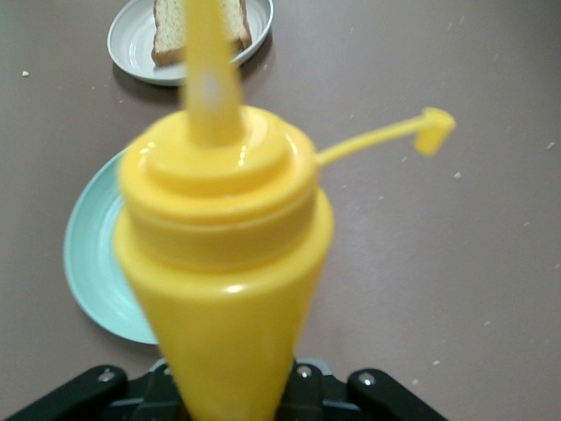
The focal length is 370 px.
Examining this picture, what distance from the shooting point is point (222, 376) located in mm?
92

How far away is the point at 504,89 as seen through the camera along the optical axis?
354mm

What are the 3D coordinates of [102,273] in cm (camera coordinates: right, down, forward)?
(-14.2, 5.0, 28.7)

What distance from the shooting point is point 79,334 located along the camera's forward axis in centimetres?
27.8

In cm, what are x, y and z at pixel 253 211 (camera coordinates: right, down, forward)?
(-0.7, 0.0, 9.0)

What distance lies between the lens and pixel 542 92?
0.35 metres

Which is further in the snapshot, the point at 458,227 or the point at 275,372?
the point at 458,227

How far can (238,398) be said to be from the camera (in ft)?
0.32

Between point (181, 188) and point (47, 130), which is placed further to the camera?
point (47, 130)

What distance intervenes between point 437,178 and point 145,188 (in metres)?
0.28

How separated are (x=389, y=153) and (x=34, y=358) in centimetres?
33.5

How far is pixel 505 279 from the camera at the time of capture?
0.872ft

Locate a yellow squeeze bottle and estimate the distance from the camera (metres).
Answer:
[220,257], 0.089 metres

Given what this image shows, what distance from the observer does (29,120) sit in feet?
1.33

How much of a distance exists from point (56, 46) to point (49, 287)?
342 millimetres

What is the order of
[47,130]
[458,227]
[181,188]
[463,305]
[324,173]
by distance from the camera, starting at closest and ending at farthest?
[181,188] < [463,305] < [458,227] < [324,173] < [47,130]

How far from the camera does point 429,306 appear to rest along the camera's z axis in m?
0.26

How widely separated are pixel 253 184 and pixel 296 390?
62 mm
